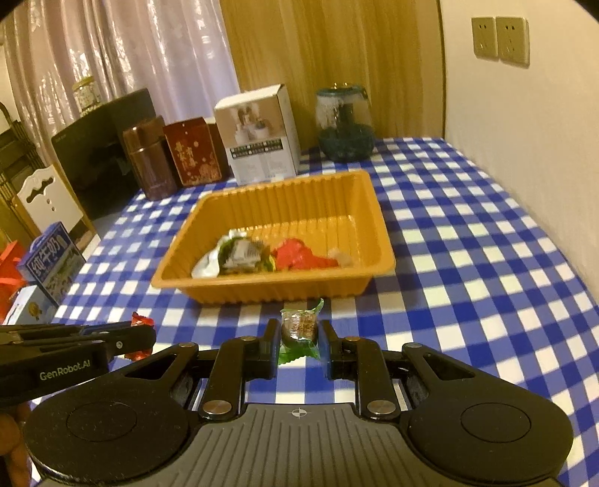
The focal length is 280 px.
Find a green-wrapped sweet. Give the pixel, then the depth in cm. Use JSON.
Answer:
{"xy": [299, 326], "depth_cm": 13.7}

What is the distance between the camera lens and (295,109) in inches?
23.59

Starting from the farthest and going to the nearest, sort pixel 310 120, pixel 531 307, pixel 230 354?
pixel 310 120 > pixel 531 307 > pixel 230 354

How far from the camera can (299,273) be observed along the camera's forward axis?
0.887ft

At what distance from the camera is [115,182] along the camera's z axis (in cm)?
78.0

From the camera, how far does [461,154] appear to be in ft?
1.793

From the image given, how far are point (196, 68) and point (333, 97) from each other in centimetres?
115.3

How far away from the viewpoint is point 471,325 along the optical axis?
0.832 feet

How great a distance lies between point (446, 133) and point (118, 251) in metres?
0.834

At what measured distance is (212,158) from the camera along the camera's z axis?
22.74 inches

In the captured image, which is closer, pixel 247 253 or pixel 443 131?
pixel 247 253

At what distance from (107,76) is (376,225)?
1.704 metres

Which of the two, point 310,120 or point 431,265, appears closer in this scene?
point 431,265

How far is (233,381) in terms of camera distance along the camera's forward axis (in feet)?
0.222

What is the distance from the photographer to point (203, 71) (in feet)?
3.876

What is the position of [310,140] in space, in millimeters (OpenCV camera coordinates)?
(29, -295, 653)

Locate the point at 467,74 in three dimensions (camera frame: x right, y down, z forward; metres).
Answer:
(0.368, -0.404, 0.431)

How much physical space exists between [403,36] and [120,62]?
1.479 meters
